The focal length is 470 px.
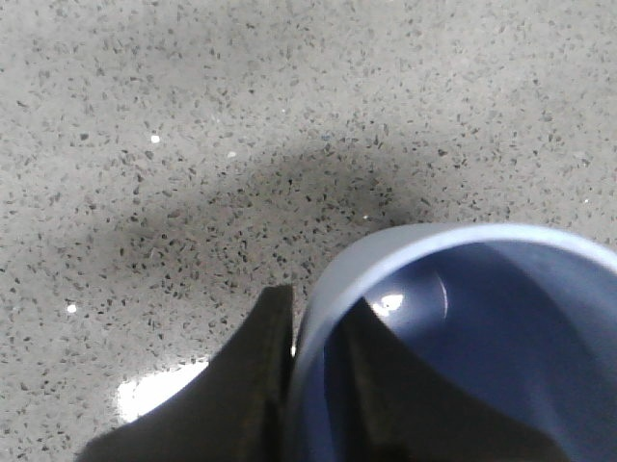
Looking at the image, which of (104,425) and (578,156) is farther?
(578,156)

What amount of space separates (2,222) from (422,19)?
18.2cm

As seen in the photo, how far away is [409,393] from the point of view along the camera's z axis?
0.073m

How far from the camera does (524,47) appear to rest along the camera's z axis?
0.203 meters

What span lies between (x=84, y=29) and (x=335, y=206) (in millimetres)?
118

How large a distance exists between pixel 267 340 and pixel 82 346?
11.8 cm

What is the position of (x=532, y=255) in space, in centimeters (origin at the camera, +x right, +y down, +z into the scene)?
(5.8, 1.2, 12.3)

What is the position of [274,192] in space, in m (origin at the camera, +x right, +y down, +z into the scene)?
(-0.014, -0.007, 0.188)

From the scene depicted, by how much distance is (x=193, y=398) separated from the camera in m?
0.071

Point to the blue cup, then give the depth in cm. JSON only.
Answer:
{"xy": [482, 328], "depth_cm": 16.1}

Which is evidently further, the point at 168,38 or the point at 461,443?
the point at 168,38

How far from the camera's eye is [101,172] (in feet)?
0.591

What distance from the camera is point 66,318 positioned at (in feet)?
0.579

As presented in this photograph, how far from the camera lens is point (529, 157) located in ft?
0.660

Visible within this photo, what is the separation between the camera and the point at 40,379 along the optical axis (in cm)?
17.4

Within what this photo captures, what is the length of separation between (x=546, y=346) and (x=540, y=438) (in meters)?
0.083

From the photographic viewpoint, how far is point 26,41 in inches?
7.03

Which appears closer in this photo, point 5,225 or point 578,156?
point 5,225
